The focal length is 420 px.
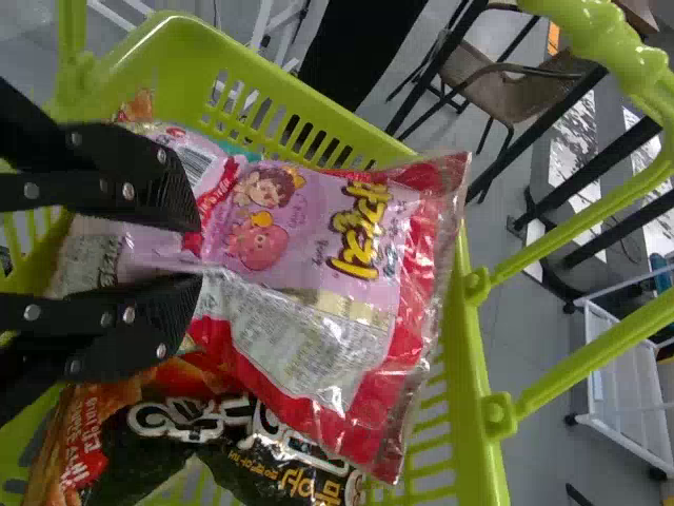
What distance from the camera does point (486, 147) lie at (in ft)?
7.20

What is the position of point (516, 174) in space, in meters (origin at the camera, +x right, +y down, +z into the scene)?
(0.937, -0.409, 2.218)

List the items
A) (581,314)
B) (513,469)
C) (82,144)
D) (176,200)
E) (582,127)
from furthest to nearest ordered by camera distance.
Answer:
(582,127), (581,314), (513,469), (176,200), (82,144)

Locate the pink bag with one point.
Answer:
[316,232]

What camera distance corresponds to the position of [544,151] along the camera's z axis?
8.093 feet

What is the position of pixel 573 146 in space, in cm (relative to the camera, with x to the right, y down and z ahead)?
(149.1, -67.5, 265.1)

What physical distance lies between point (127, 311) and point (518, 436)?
1517 millimetres

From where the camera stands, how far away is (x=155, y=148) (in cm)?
14.3

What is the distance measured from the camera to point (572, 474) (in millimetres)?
1374

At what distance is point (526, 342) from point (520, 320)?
0.09 metres

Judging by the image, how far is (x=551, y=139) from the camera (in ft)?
8.46

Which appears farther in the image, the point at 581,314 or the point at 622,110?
the point at 622,110

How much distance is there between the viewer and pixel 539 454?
136.0cm

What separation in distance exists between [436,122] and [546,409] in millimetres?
1434

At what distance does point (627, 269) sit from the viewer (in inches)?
84.56

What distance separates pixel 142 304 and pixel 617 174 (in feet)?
10.71

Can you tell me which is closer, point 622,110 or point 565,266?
point 565,266

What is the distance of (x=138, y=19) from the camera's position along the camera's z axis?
1566 mm
